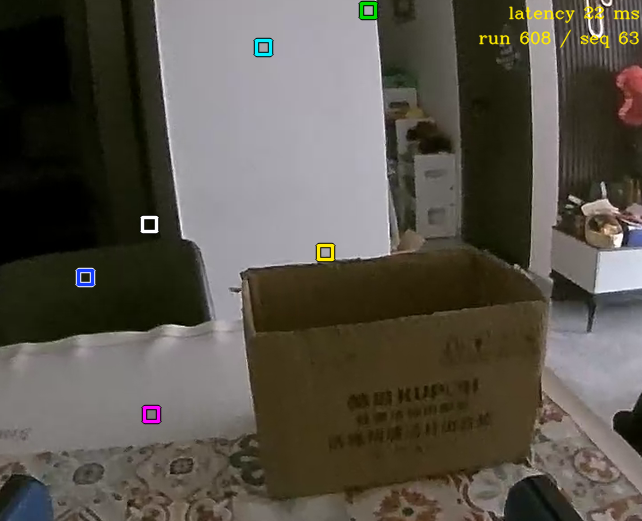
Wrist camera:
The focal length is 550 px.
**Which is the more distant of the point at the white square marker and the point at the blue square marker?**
point at the white square marker

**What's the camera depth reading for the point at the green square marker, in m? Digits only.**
1.41

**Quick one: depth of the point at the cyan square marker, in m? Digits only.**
1.40

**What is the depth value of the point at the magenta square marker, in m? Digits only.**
0.55

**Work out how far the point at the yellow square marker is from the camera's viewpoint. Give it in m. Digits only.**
1.59

